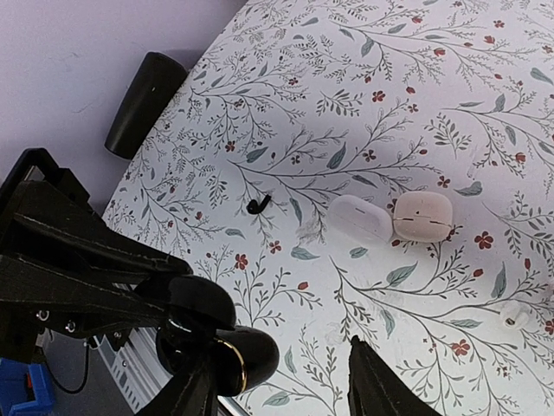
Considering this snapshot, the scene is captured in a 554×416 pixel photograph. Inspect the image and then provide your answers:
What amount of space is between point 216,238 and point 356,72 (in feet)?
0.900

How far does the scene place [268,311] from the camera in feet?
0.970

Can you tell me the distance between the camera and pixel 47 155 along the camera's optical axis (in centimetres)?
11.9

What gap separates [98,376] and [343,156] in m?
0.528

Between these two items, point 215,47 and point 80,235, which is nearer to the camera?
point 80,235

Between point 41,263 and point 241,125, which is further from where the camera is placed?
point 241,125

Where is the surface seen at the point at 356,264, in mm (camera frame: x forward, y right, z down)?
(270, 74, 56)

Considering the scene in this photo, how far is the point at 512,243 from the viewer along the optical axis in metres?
0.203

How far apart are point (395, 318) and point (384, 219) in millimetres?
89

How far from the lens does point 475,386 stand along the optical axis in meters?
0.179

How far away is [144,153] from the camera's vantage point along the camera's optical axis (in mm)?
509

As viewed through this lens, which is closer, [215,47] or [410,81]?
[410,81]

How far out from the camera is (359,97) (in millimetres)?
327

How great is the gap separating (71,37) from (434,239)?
2.086ft

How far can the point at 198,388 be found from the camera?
0.073 meters

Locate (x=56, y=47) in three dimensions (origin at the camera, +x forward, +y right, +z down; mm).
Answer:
(377, -401, -288)

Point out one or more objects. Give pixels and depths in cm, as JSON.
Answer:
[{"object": "dark cylinder", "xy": [145, 102], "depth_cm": 49.7}, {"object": "case", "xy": [247, 355], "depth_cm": 8.8}]

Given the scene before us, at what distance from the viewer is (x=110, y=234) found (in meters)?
0.101
